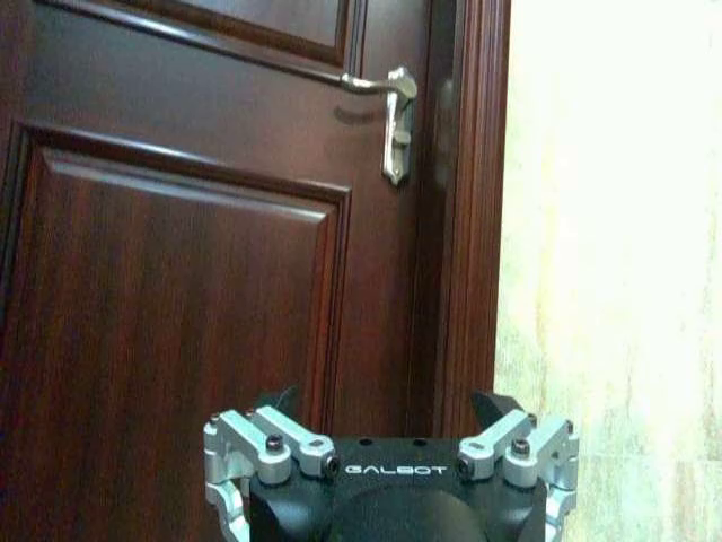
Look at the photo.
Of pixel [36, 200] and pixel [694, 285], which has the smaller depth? pixel [36, 200]
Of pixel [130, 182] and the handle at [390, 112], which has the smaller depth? pixel [130, 182]
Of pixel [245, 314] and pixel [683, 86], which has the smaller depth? pixel [245, 314]
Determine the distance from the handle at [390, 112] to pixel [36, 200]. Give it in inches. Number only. 19.7
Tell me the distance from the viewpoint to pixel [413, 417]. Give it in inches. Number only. 21.7
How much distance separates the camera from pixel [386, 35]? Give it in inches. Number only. 24.1
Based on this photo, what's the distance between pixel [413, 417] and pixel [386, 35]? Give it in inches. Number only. 18.3
